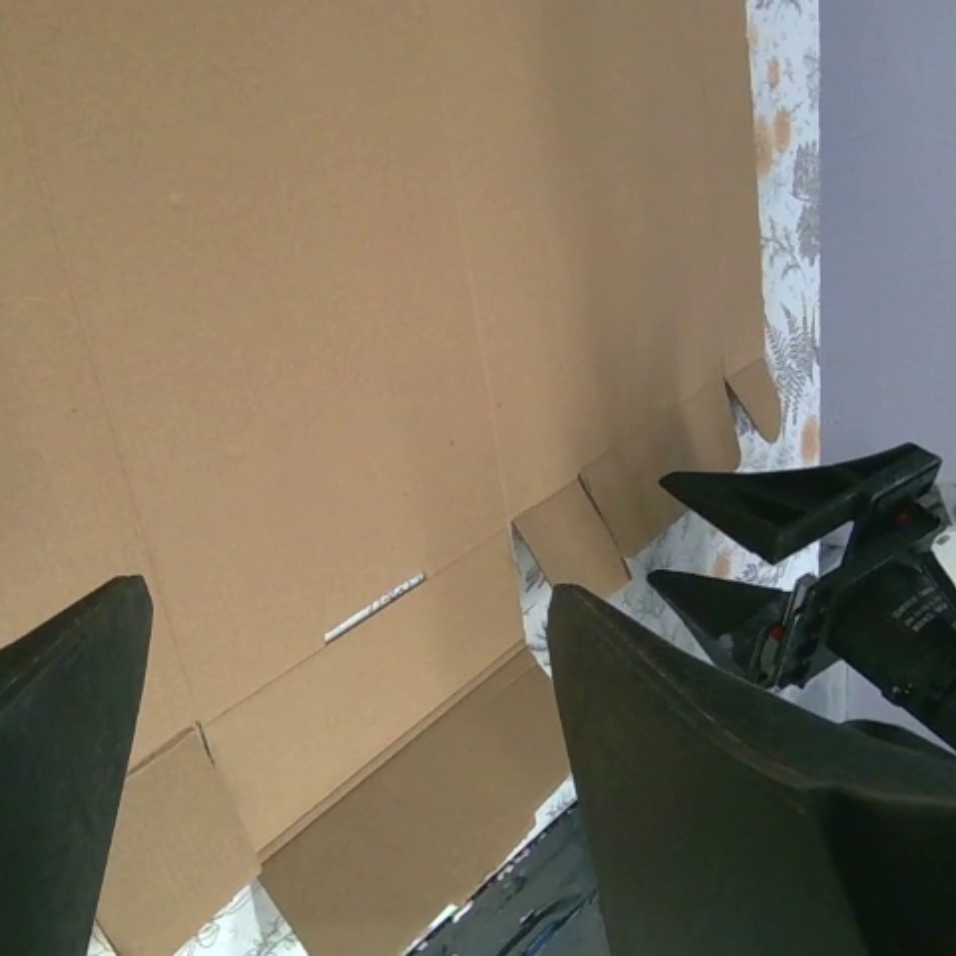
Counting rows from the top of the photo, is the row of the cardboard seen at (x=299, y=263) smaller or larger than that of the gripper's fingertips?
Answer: Smaller
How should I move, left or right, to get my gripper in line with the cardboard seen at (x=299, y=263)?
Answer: Left
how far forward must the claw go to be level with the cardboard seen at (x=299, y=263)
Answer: About 17.5cm
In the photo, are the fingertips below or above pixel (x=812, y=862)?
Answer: Above
